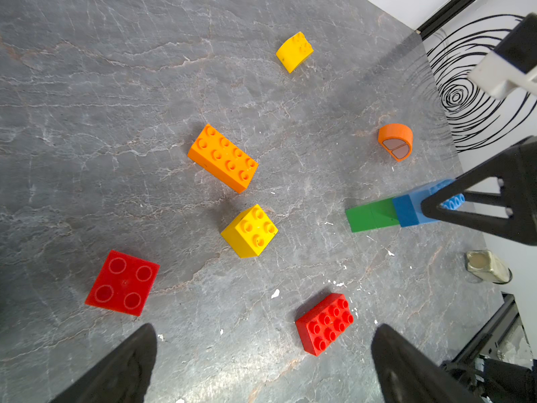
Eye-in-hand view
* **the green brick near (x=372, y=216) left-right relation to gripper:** Right
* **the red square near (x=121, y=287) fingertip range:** 10.0 cm
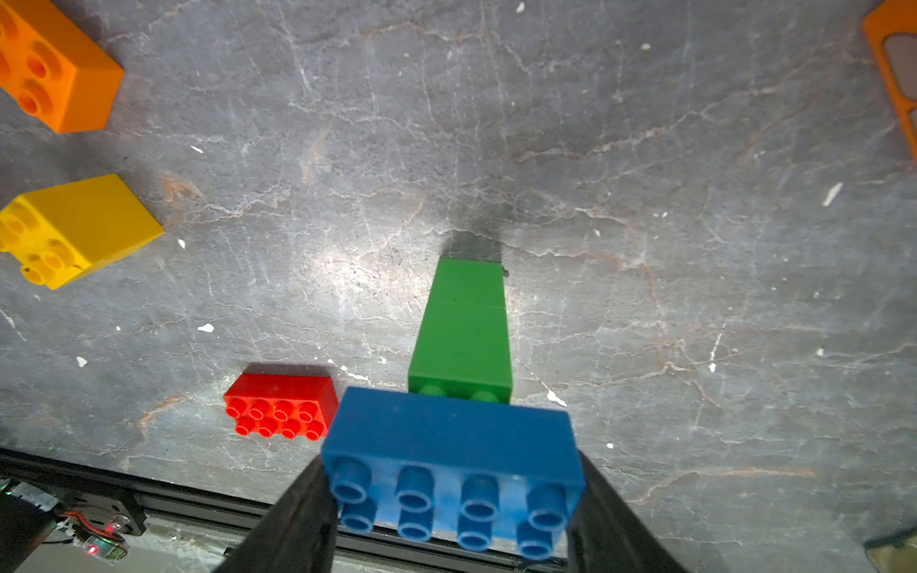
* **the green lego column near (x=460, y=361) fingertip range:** 2.9 cm
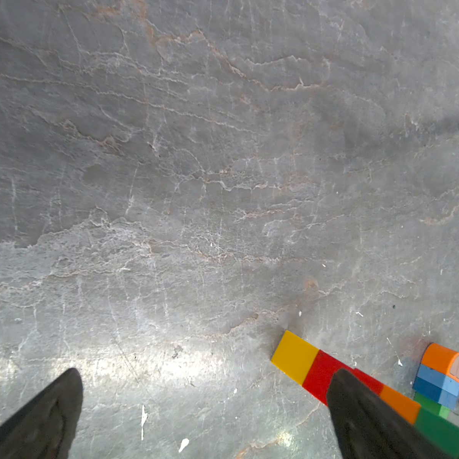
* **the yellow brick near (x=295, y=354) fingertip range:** 16.0 cm
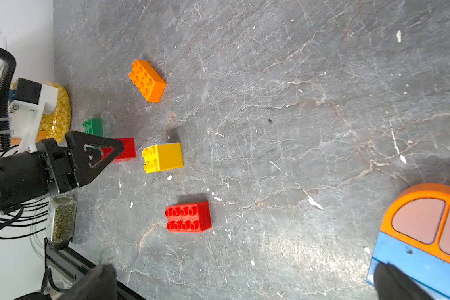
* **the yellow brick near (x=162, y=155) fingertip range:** 27.8 cm
